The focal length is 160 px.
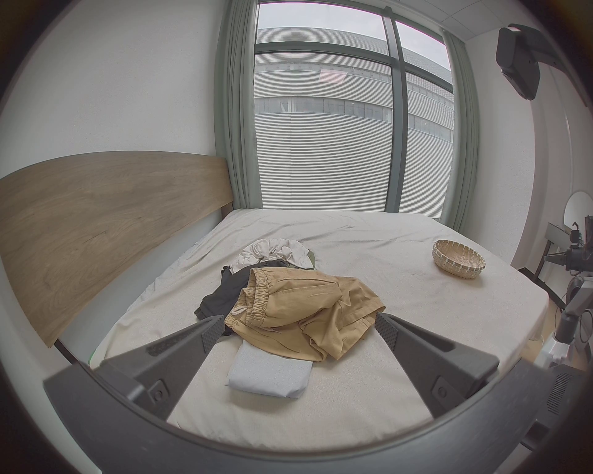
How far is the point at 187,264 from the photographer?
23.07 inches

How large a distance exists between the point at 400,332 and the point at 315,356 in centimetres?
30.2

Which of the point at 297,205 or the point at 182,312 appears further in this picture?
the point at 297,205

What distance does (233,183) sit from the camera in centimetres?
133.2

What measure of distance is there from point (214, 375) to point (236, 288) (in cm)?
23.7

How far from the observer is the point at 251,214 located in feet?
4.149

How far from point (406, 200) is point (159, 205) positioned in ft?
6.516

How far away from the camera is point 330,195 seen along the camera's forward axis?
153.0 centimetres

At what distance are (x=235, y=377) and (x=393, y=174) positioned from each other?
6.090ft

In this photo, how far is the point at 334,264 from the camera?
2.082 ft

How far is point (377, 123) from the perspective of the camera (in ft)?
4.160

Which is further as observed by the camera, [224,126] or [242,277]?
[224,126]

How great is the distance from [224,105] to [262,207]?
0.990 metres

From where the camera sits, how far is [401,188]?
1.389 m

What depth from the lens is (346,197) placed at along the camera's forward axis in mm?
1543

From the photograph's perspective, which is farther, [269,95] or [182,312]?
[269,95]

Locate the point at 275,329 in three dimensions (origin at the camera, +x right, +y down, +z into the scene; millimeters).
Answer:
(-45, 208, 327)

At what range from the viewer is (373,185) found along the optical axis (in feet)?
4.947

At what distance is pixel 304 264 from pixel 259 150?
124.0 cm

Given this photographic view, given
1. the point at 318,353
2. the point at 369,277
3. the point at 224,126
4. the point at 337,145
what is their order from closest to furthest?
the point at 318,353
the point at 369,277
the point at 224,126
the point at 337,145

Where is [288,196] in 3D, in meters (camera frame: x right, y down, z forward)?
(-0.069, -0.391, 1.520)

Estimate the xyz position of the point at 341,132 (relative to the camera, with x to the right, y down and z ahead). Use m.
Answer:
(0.431, -0.989, 1.314)

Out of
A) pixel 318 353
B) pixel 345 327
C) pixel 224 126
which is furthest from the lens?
pixel 224 126
